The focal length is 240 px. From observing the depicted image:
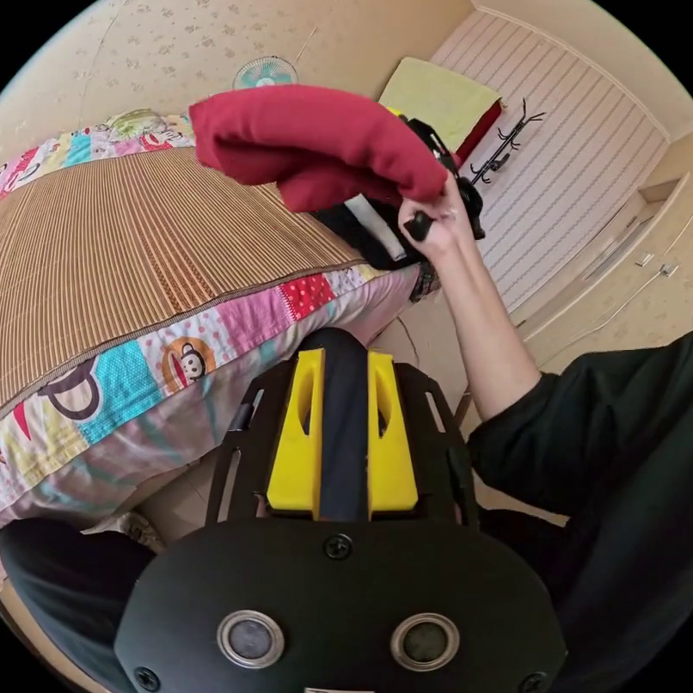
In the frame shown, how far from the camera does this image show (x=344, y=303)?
501 mm

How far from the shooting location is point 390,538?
0.045m

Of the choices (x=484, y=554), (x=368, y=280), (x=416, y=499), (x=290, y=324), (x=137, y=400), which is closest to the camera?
(x=484, y=554)

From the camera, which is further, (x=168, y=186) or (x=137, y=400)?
(x=168, y=186)

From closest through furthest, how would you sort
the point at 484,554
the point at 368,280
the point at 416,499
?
1. the point at 484,554
2. the point at 416,499
3. the point at 368,280

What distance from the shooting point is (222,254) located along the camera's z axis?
380mm

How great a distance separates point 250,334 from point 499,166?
2.160 m

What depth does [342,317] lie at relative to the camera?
51.9cm

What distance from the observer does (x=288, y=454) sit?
0.234 ft

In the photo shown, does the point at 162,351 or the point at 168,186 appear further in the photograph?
the point at 168,186

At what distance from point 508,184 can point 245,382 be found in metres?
2.413

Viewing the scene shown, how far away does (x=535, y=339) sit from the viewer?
3.792ft

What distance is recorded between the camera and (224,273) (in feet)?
1.181

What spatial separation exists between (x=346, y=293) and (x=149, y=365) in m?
0.380

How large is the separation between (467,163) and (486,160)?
172 millimetres

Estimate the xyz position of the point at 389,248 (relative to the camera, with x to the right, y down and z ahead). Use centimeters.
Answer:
(11.0, -25.0, 58.4)

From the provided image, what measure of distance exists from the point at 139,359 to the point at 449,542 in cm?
34.3

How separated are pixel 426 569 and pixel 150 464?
485 millimetres

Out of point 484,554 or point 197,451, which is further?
point 197,451

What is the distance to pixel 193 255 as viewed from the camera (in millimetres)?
351

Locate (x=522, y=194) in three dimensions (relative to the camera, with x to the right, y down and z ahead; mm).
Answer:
(1482, -1310, 1498)

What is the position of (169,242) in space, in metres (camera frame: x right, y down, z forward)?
(-0.313, -0.187, 0.342)

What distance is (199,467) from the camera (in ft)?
2.197
